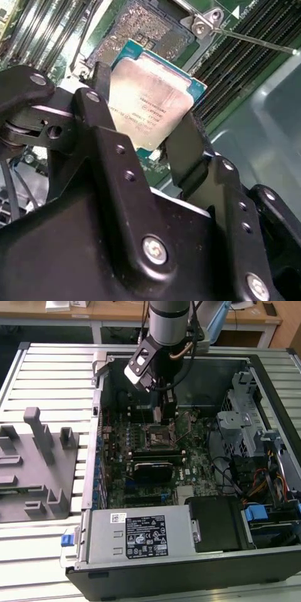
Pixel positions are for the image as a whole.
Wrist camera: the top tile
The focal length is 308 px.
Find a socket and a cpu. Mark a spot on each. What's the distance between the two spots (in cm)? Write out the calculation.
Socket: at (145, 20), depth ≈ 19.8 cm
Cpu: at (155, 103), depth ≈ 14.8 cm
Gap across the image ≈ 5.7 cm
Depth gap = 19.8 - 14.8 = 5.0 cm
Straight-line distance = √(gap across the image² + depth gap²) = √(5.7² + 5.0²) = 7.6 cm
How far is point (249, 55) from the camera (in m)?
0.210
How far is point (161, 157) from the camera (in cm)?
24.6
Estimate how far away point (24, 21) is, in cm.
19.9
